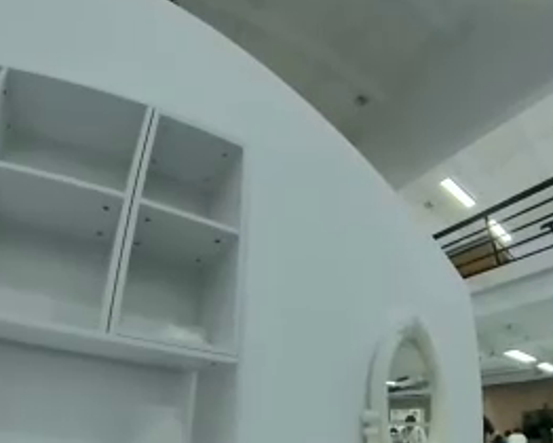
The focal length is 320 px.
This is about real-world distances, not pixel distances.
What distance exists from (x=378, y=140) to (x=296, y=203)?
128.38 inches

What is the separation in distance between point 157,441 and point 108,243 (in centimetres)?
57.9

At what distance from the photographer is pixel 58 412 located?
55.7cm

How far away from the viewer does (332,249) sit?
1.374 metres

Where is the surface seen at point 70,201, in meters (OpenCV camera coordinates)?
(-0.477, -0.072, 0.673)

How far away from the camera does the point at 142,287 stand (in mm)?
839

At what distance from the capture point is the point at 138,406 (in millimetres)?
682

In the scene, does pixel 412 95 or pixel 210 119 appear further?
pixel 412 95

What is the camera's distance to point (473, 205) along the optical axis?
4.452 metres

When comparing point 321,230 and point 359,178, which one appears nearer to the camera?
point 321,230

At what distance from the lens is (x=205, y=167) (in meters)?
1.041

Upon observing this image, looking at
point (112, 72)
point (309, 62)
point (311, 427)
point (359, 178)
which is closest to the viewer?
point (311, 427)

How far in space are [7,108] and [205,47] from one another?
100.8 centimetres

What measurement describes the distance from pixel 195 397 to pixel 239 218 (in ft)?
1.706

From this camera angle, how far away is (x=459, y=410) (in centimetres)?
152.8

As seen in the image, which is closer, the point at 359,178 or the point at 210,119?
the point at 210,119

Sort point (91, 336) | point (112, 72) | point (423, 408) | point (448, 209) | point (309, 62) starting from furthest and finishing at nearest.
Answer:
1. point (448, 209)
2. point (309, 62)
3. point (423, 408)
4. point (112, 72)
5. point (91, 336)

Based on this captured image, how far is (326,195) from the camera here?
4.969 ft

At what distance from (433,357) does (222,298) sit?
1.190 meters

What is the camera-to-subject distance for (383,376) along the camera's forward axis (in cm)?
118.3

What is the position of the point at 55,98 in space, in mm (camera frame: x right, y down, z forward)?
(-577, -381, 770)

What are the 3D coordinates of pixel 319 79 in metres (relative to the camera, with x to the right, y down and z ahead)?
(0.500, -1.579, 3.659)

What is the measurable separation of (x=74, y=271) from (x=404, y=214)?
176.9 centimetres
